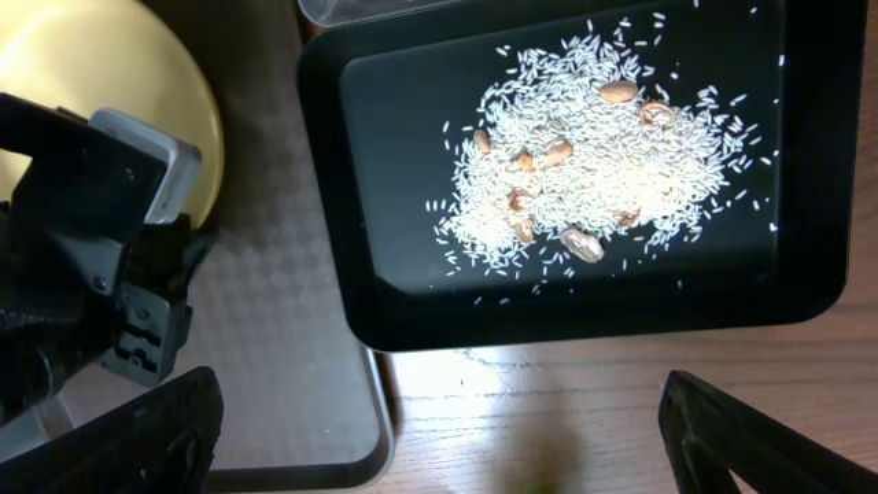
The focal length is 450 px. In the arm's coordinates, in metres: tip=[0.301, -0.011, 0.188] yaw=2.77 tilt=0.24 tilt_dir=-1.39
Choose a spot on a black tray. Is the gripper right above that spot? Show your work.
Black tray: at (398, 73)
Where the gripper would land: (475, 230)
Gap right in the picture ≈ -0.049 m
Gap up in the picture ≈ 0.096 m
Picture right, in the arm's axes = (cos(yaw), sin(yaw)) = (cos(2.77), sin(2.77)) = (-0.932, 0.363)
Picture up, in the arm's axes = (-sin(yaw), cos(yaw)) = (-0.363, -0.932)
Move = gap right · picture right + gap up · picture up = -0.049 · (-0.932, 0.363) + 0.096 · (-0.363, -0.932) = (0.011, -0.107) m
Target = tip + move = (0.301, -0.011) + (0.011, -0.107) = (0.312, -0.118) m
Length of the move = √(0.011² + (-0.107)²) = 0.108 m
Lined up (within 0.02 m)? 0.108 ≥ 0.02, so no
